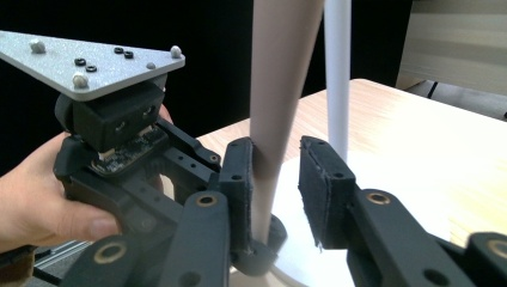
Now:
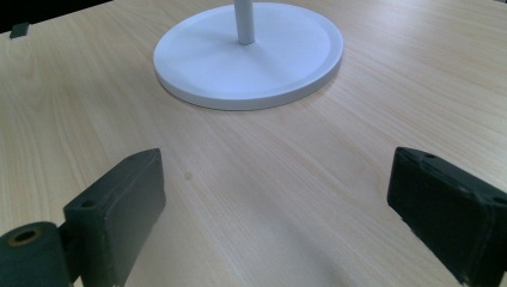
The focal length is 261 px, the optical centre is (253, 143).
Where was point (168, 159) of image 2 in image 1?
out of view
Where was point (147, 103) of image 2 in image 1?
[243, 274]
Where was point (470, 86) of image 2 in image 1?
out of view
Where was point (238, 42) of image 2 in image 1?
hidden
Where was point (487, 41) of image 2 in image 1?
out of view
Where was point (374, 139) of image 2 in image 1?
out of view
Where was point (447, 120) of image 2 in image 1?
out of view
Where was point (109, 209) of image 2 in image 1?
on the gripper
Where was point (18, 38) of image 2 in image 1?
hidden
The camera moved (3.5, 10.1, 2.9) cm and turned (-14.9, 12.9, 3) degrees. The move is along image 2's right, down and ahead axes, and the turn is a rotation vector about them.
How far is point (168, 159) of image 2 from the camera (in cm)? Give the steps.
Match in image 1: out of view, so can't triangulate
Depth by eye ≈ 19.9 cm
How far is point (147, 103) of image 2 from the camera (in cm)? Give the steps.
Match in image 1: (243, 274)
Lens distortion: small
Corrected for the turn = (243, 274) rotated by (14.9, -12.9, -3) degrees = (191, 202)
Disparity in y = 202 − 103 = 99 px
Pixels from centre = 202 − 143 = 59 px
Depth = (focal length × move down − pixels from centre × move ahead) / disparity = (261 × 10.1 − 59 × 2.9) / 99 = (2636.1 − 171.1) / 99 = 2465 / 99 = 24.9 cm
